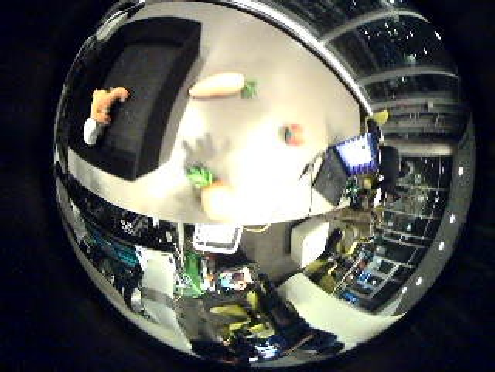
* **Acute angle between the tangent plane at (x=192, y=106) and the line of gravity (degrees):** 90°
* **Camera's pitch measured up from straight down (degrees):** 26°
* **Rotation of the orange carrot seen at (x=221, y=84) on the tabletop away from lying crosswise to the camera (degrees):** 14°
